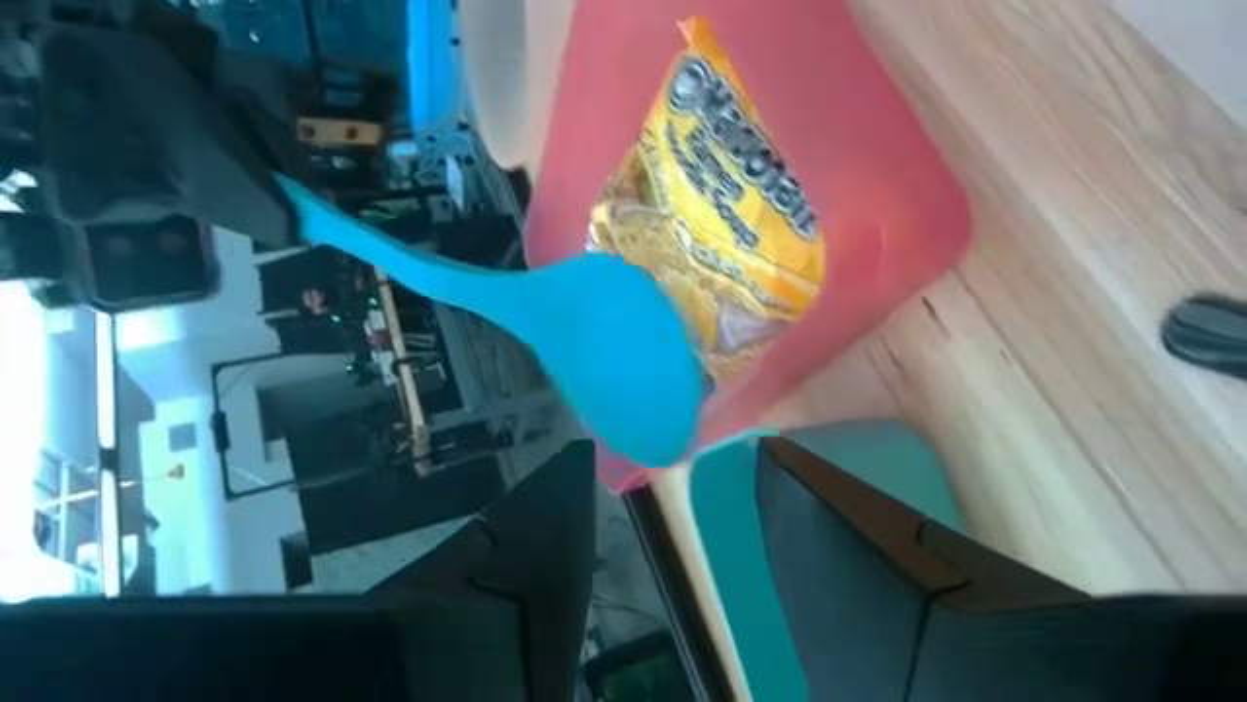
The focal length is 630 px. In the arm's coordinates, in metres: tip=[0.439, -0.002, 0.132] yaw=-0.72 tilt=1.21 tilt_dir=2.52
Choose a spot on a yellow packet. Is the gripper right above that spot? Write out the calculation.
Yellow packet: at (704, 215)
Where the gripper would land: (1187, 350)
Gap right in the picture ≈ -0.152 m
Gap up in the picture ≈ 0.005 m
Picture right, in the arm's axes = (cos(yaw), sin(yaw)) = (cos(-0.72), sin(-0.72)) = (0.752, -0.659)
Picture up, in the arm's axes = (-sin(yaw), cos(yaw)) = (0.659, 0.752)
Move = gap right * picture right + gap up * picture up = -0.152 * (0.752, -0.659) + 0.005 * (0.659, 0.752) = (-0.111, 0.104) m
Target = tip + move = (0.439, -0.002) + (-0.111, 0.104) = (0.328, 0.102) m
Length of the move = sqrt((-0.111)^2 + 0.104^2) = 0.152 m
Lined up (within 0.02 m)? 0.152 >= 0.02, so no
